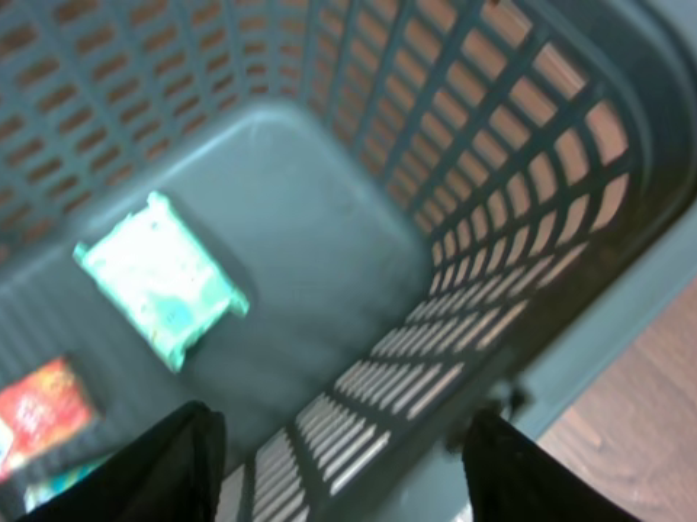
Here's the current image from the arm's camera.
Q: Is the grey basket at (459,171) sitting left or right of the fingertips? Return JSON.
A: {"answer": "right"}
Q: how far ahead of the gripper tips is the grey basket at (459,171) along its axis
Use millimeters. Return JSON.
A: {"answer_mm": 233}
